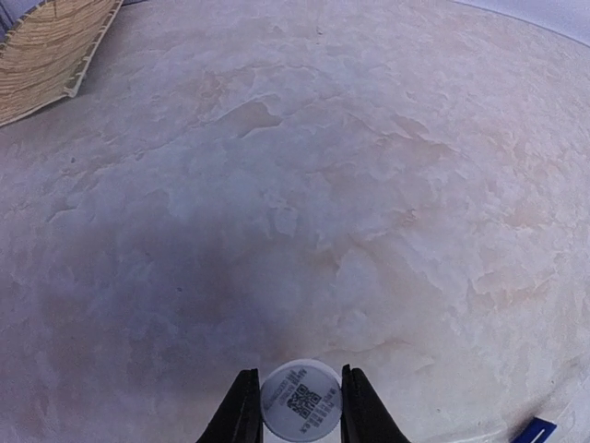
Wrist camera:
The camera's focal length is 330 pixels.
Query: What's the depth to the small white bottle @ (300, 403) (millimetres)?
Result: Approx. 82 millimeters
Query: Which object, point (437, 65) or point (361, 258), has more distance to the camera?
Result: Point (437, 65)
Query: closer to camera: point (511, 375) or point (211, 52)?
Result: Point (511, 375)
